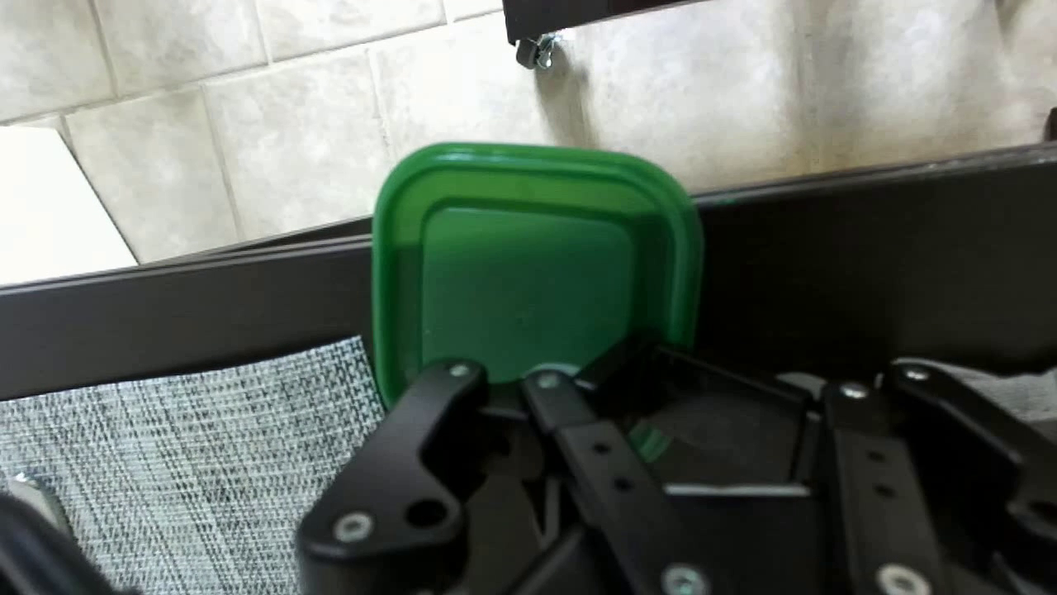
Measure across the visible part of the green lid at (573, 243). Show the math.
Physical size: about 8.5 cm
Edge pixels: (373, 284), (700, 218)
Apparent size = sqrt((700 - 373)^2 + (284 - 218)^2) = 334 px
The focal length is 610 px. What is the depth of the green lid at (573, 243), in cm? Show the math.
Distance from the camera = focal length * physical size / apparent size = 610 * 8.5 / 334 = 15.5 cm
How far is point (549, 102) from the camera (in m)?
0.865
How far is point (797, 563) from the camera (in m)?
0.083
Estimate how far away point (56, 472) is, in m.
0.224
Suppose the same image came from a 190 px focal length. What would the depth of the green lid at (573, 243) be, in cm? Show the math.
Distance from the camera = focal length * physical size / apparent size = 190 * 8.5 / 334 = 4.8 cm
